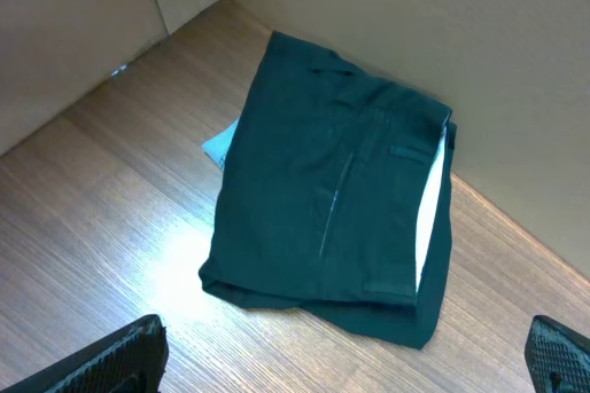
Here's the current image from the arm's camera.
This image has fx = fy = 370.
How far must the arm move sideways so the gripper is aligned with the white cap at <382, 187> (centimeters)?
I don't see a white cap.
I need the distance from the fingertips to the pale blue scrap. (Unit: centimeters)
The fingertips are 40.9 cm from the pale blue scrap.
